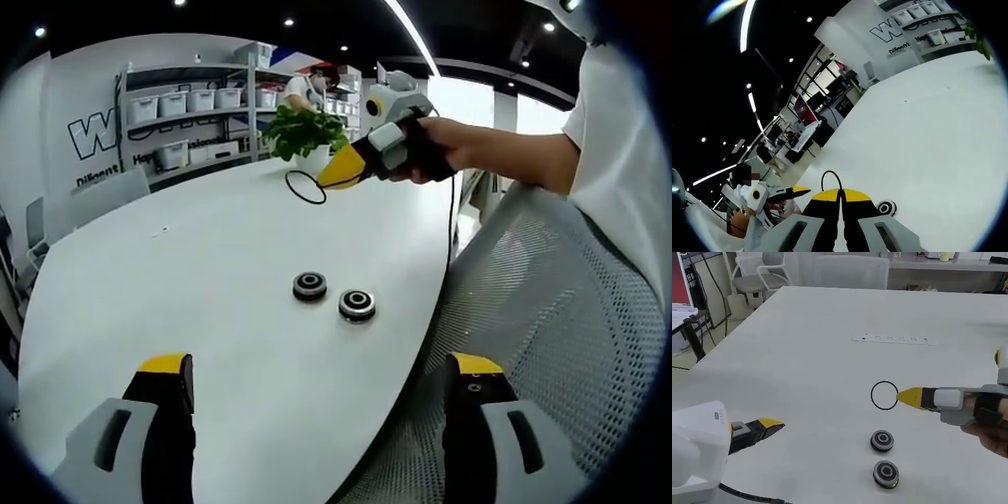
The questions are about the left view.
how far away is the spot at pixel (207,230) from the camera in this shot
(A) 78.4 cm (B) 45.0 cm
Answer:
B
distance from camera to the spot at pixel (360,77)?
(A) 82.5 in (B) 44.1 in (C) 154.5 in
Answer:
C
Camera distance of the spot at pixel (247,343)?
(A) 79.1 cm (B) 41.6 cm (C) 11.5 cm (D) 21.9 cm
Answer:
D
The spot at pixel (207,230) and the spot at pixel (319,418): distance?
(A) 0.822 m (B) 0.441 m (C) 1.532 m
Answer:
B
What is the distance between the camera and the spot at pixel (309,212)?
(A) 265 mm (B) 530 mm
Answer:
B
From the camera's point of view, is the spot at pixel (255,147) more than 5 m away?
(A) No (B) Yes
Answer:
A
